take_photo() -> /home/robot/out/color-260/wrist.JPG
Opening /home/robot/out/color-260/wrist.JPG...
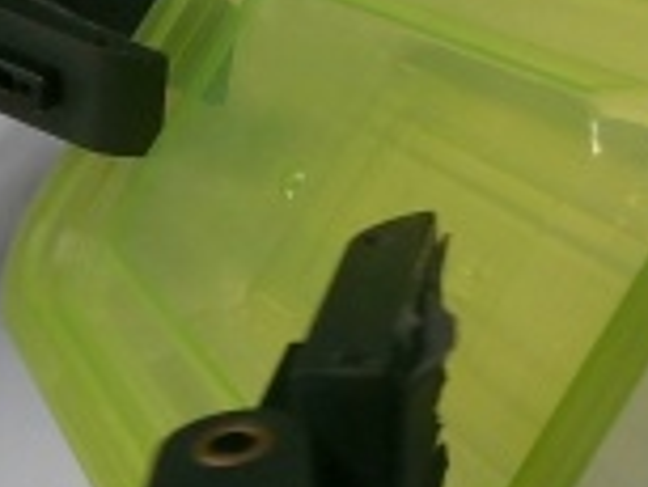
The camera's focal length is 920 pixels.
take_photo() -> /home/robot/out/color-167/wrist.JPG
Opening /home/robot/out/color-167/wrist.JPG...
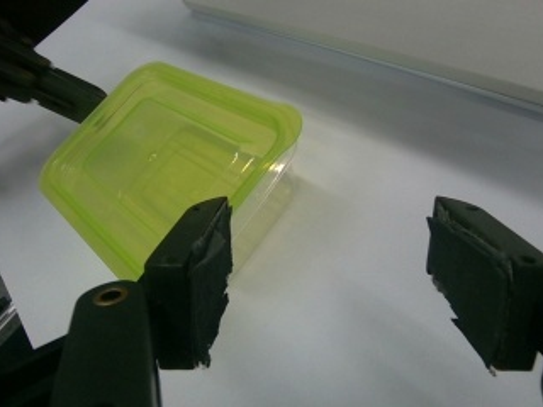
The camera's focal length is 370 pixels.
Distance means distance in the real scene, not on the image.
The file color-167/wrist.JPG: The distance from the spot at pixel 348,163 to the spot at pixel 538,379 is 135 mm.
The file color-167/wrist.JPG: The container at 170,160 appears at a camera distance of 247 mm.
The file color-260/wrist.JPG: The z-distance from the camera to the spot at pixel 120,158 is 211 mm.
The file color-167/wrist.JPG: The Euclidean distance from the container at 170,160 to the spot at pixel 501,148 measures 195 mm.
